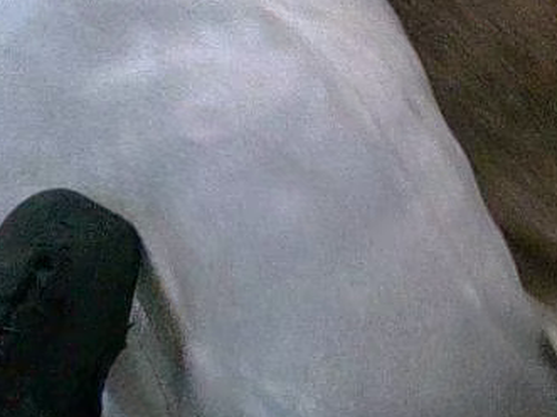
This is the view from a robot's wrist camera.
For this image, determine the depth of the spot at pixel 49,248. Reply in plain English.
By my estimate, the spot at pixel 49,248 is 0.082 meters from the camera.
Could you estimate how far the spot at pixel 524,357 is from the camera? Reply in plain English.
Along the camera's viewing axis, the spot at pixel 524,357 is 0.084 meters out.
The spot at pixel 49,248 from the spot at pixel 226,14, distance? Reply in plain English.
A straight line from the spot at pixel 49,248 to the spot at pixel 226,14 would be 0.043 meters long.
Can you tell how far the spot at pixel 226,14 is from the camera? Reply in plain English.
The range from the camera to the spot at pixel 226,14 is 0.102 meters.
